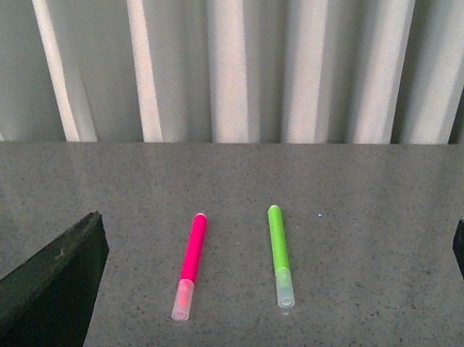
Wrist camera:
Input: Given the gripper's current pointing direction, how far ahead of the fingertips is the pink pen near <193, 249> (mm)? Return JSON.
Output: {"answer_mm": 252}
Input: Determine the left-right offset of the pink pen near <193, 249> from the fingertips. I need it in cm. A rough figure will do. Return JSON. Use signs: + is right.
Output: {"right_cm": -6}
